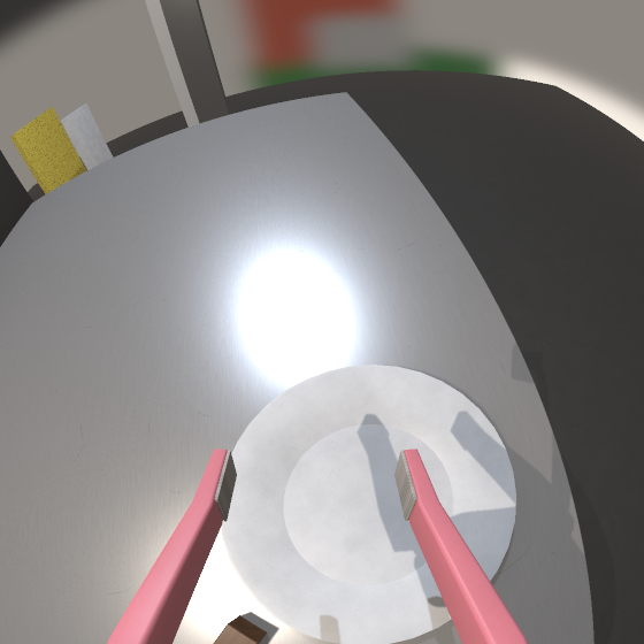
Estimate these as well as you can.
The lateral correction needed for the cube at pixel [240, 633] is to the left.
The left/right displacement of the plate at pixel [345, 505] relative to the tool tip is 0.02 m to the right.
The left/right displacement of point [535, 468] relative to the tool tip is 0.18 m to the right.
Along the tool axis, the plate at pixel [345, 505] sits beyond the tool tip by 0.05 m.
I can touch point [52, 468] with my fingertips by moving 0.30 m to the left, 0.15 m down and 0.07 m forward.
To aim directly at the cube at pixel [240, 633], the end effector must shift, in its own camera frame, down.
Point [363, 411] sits 0.13 m from the gripper's fingertips.
